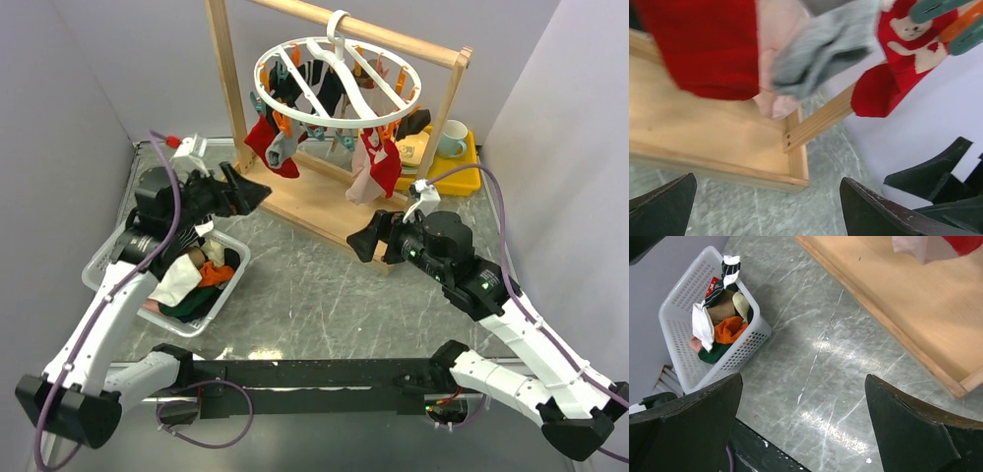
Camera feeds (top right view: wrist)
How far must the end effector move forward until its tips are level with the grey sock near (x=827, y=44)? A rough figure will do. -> About 5 cm, forward only.
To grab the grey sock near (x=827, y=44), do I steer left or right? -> Easy: right.
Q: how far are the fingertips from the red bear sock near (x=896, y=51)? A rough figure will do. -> 25 cm away.
